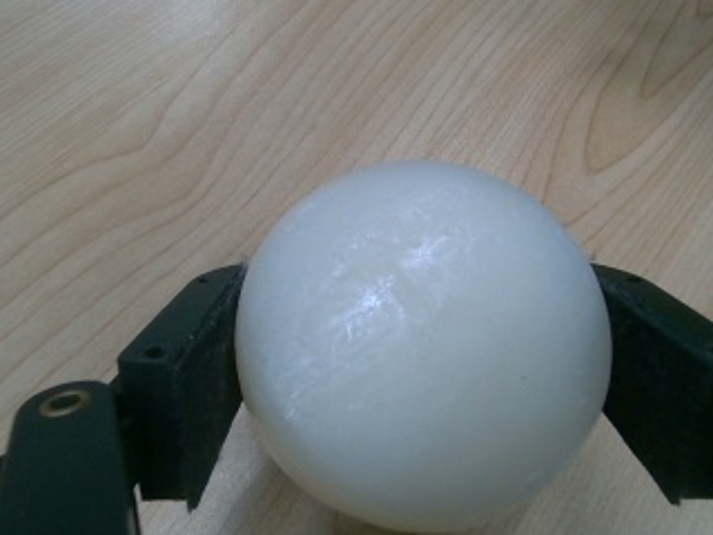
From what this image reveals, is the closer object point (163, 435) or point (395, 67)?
point (163, 435)

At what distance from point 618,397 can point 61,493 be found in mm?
83

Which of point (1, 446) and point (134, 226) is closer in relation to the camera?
point (1, 446)

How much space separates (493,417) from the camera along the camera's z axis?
66 millimetres

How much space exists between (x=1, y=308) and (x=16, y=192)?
1.49 inches

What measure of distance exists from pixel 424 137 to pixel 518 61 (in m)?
0.048

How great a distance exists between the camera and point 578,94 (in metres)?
0.162

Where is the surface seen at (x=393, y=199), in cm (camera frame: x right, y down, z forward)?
(0.6, -1.1, 7.9)

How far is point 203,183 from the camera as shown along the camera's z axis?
0.149 m

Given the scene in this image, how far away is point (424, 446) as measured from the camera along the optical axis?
6.5 centimetres

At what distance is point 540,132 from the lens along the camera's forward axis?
15.6 centimetres

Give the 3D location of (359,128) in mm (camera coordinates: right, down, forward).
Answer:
(1, -45, 157)

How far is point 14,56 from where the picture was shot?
0.171 metres

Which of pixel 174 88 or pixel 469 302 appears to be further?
pixel 174 88

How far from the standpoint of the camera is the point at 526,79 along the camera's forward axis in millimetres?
165

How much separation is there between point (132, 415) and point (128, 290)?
0.251 feet

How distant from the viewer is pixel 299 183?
0.486 ft
